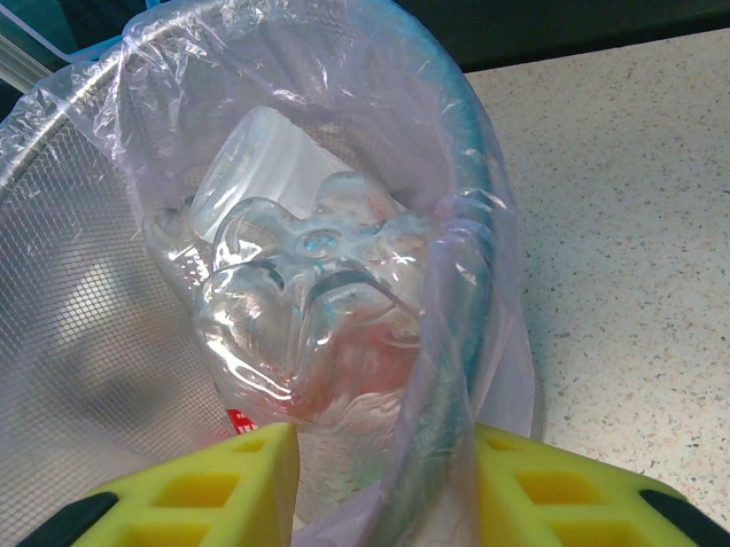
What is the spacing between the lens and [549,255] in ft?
1.21

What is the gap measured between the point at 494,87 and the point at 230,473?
1.570 feet

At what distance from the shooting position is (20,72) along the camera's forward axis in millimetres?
670

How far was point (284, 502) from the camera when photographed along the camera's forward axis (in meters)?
0.08

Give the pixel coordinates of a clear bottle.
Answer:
[308, 297]

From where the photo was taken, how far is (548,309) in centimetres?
35.1

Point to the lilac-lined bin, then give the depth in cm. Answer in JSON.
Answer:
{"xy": [78, 262], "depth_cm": 24.3}

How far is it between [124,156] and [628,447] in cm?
35.4

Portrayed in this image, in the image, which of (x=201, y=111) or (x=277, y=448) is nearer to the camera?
(x=277, y=448)

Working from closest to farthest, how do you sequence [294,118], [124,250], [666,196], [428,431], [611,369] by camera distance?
1. [428,431]
2. [294,118]
3. [124,250]
4. [611,369]
5. [666,196]

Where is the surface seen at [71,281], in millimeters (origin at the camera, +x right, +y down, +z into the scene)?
(-158, 4, 241)

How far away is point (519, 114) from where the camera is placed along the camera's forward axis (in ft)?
1.43

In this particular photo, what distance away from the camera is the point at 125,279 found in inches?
10.18

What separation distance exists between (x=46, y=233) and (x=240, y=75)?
0.13m

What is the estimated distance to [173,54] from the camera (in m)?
0.21

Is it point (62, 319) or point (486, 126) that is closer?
point (486, 126)

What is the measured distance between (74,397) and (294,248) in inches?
5.94

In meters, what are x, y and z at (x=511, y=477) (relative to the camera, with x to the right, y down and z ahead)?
(0.022, 0.030, 0.066)

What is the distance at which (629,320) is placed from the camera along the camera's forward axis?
322 millimetres
